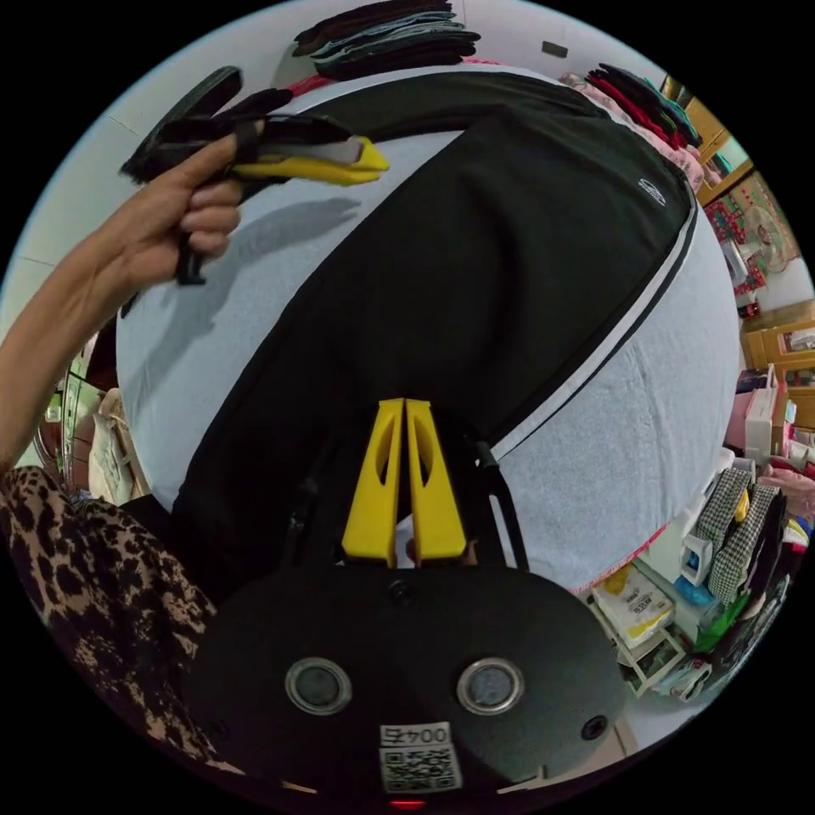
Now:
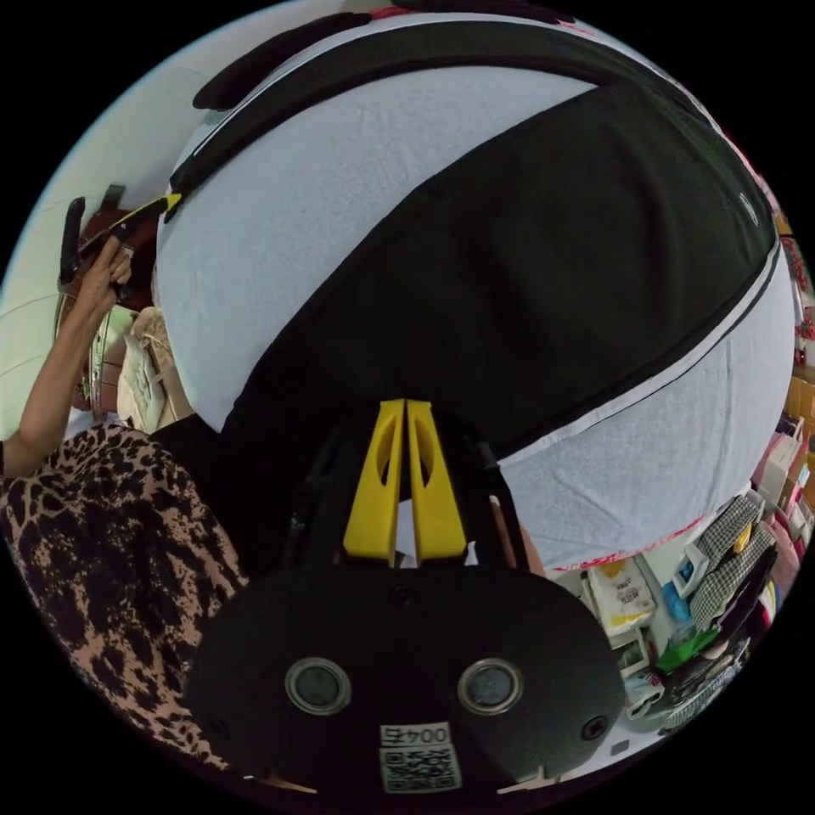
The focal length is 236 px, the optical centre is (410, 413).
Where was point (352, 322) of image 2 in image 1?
[254, 419]
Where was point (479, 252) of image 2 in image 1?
[338, 345]
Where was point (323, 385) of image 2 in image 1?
[241, 473]
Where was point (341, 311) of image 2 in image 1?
[245, 410]
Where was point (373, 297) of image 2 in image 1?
[266, 397]
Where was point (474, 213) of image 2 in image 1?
[332, 310]
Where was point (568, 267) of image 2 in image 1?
[418, 337]
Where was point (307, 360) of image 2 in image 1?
[227, 452]
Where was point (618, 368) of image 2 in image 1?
[490, 417]
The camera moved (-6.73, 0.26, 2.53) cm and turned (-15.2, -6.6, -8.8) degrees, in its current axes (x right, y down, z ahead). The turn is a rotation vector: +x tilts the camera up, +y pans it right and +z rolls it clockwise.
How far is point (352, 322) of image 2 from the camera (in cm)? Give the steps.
Same point in image 1: (254, 419)
Lens distortion: too large to triangulate
Estimated depth ≈ 15.7 cm
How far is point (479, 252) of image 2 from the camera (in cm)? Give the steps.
Same point in image 1: (338, 345)
Lens distortion: too large to triangulate
Estimated depth ≈ 12.6 cm
